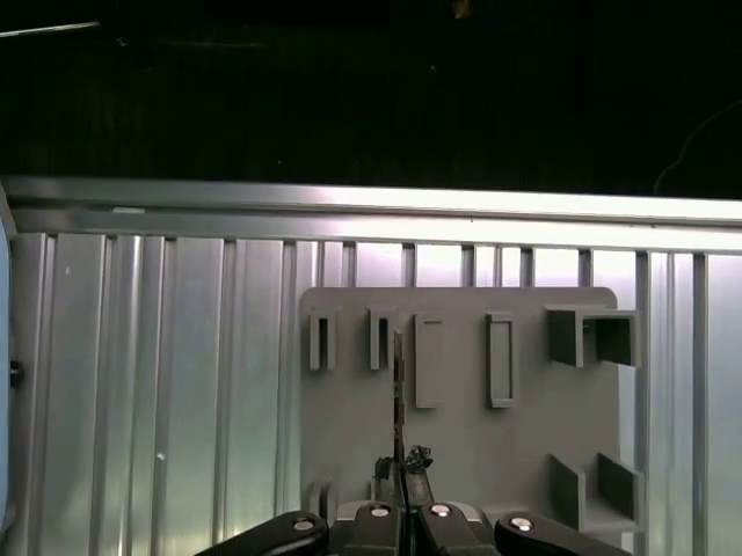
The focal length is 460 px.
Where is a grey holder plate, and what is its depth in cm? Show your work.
Position in the image: (511, 387)
Opposite edges: (302, 411), (618, 411)
Apparent size = 618 - 302 = 316 px
Physical size: about 20.6 cm
Distance = focal length * physical size / apparent size = 460 * 20.6 / 316 = 30.0 cm
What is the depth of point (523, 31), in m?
1.14
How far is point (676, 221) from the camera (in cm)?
31.4
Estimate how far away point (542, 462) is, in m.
0.29
